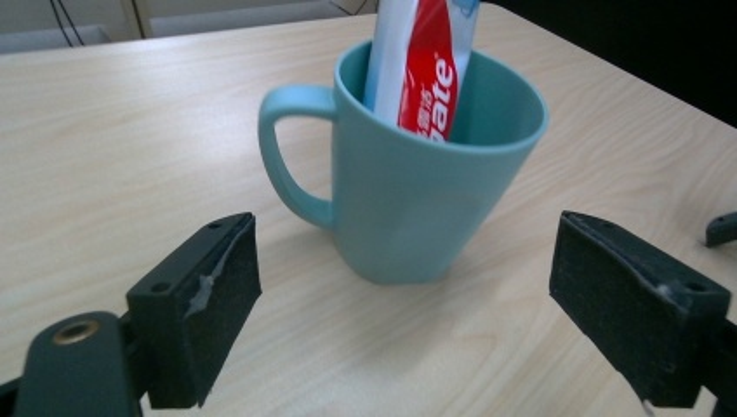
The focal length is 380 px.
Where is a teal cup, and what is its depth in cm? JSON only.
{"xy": [418, 186], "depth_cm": 13.9}
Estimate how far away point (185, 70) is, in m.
0.310
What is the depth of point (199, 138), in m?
0.258
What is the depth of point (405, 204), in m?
0.148
